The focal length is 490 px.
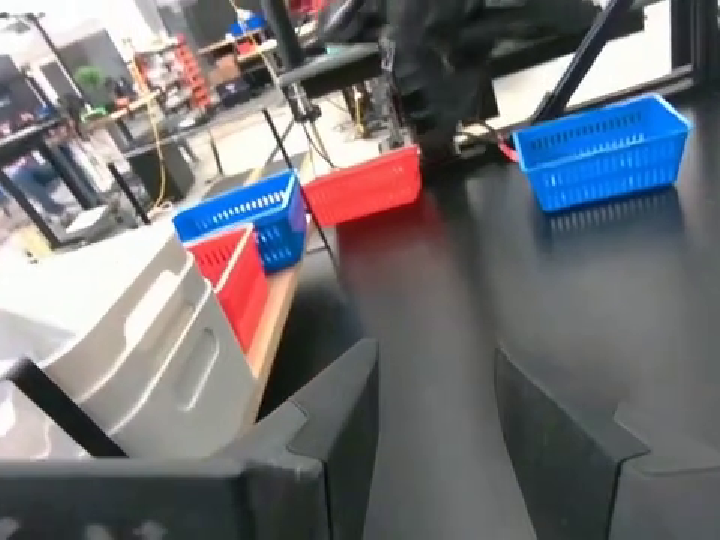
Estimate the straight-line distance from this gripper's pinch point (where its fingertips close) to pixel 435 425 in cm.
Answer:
23.2

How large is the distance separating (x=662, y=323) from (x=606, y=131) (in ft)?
0.947

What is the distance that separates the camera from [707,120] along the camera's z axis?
520mm

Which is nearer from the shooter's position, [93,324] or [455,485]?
[93,324]

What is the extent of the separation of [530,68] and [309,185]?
0.601 m

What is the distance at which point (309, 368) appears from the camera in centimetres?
42.5

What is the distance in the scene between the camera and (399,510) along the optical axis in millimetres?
281

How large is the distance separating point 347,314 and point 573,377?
224 mm

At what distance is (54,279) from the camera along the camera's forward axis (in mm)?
351

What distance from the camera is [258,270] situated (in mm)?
457

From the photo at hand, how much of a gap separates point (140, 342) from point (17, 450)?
6.9 centimetres

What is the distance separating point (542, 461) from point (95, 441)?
20.7cm

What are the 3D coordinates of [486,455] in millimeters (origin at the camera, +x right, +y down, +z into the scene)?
(77, 112, 288)

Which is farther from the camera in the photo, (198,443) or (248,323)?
(248,323)

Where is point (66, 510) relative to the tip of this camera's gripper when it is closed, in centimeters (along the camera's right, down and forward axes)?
(-4.0, -0.2, -7.1)

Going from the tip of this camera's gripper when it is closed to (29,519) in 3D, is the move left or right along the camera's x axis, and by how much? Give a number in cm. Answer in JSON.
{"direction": "left", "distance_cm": 4.3}

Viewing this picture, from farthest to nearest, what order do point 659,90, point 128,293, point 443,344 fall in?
point 659,90 → point 443,344 → point 128,293

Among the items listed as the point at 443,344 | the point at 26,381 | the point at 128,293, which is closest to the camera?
the point at 26,381

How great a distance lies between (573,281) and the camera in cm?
38.6

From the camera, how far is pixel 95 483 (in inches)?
1.43

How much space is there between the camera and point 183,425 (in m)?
0.269

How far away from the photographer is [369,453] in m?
0.087

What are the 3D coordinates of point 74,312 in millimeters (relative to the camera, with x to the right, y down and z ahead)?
(-205, 31, 363)

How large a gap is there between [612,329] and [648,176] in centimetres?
19.6

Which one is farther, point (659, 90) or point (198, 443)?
point (659, 90)

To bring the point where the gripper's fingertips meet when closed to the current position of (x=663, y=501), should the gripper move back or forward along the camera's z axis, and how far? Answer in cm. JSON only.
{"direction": "back", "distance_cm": 6.1}

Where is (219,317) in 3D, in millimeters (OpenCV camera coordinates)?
(-92, 31, 327)
